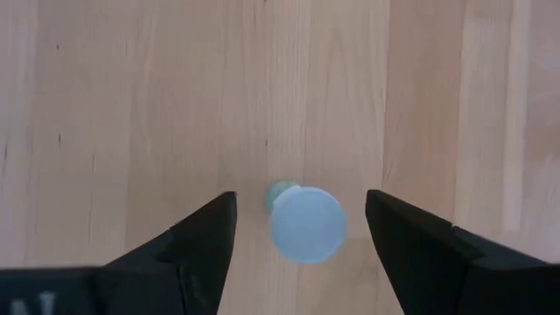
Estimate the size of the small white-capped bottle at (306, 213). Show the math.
Real size ~ 2.7 cm
Opposite edges: (306, 185), (306, 263)
Size in pixels = 263 - 185 = 78 px
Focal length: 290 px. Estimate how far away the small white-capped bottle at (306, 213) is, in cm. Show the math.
Distance = focal length * real size / size in pixels = 290 * 2.7 / 78 = 10.0 cm
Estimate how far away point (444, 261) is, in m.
0.068
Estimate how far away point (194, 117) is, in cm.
15.5
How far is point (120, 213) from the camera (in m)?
0.151
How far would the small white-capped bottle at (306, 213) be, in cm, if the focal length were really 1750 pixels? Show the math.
Distance = focal length * real size / size in pixels = 1750 * 2.7 / 78 = 60.6 cm
